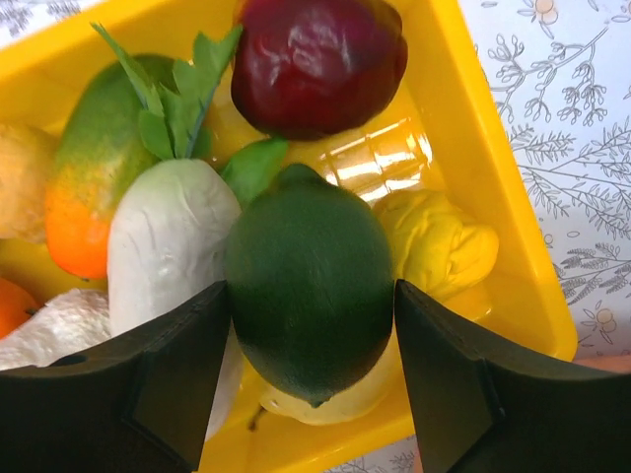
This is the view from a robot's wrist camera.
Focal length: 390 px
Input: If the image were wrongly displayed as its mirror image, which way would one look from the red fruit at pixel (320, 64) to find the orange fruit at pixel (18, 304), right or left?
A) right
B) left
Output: A
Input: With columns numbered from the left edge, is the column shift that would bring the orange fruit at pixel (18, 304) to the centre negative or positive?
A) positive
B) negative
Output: A
